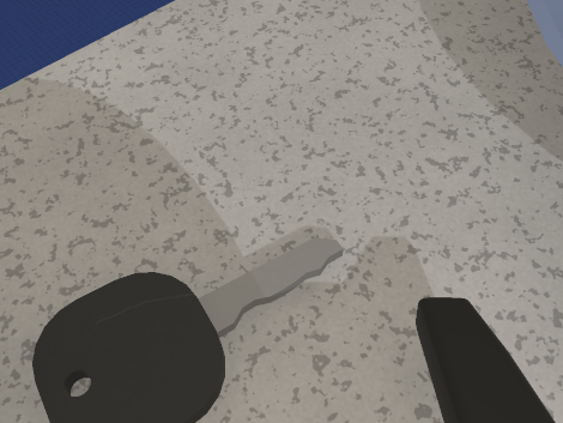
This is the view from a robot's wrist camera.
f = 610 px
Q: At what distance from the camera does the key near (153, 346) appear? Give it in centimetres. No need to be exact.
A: Approximately 9 centimetres
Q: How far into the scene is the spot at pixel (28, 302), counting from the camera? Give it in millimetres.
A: Approximately 102 millimetres
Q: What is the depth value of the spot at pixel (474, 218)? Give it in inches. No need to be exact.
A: Approximately 4 inches
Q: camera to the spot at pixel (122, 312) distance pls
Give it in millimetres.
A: Approximately 97 millimetres
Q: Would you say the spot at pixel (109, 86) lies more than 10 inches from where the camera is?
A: No
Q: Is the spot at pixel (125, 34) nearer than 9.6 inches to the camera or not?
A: Yes
